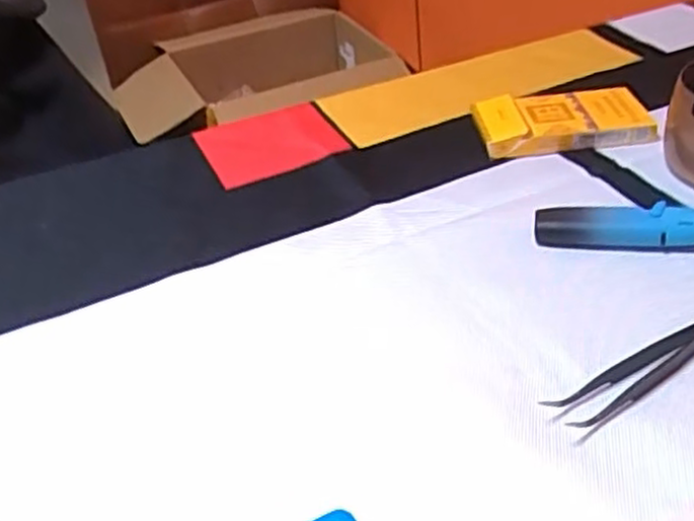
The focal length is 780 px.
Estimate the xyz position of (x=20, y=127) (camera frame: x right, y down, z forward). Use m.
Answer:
(-0.434, -0.178, 1.062)

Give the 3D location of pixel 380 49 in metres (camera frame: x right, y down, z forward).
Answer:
(0.051, -0.318, 1.167)

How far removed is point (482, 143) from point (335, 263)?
13.1 cm

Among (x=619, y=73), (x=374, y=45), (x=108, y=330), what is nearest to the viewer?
(x=108, y=330)

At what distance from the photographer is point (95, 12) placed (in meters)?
1.248

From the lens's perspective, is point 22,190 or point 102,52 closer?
point 22,190

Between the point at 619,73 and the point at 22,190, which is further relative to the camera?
the point at 619,73

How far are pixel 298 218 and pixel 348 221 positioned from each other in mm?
27

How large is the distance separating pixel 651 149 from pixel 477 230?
0.441ft

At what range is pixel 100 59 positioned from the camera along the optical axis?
127.5 cm

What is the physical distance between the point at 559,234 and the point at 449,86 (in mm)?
237

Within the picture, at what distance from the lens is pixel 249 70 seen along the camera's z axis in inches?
49.49

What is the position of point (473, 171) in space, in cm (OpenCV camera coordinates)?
(7.4, -5.2, 45.3)

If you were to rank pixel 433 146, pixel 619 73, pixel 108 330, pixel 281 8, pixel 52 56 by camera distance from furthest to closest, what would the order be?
pixel 281 8 > pixel 52 56 > pixel 619 73 > pixel 433 146 > pixel 108 330

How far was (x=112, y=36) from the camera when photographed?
49.25 inches

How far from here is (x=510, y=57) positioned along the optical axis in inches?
23.27

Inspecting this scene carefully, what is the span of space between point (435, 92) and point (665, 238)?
0.859ft

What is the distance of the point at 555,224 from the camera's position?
38.2 cm

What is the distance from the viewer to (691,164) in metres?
0.420

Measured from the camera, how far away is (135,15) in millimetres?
1210

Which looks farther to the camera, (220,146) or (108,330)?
(220,146)

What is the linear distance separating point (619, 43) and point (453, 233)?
0.264 meters

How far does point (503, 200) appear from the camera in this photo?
0.422 metres
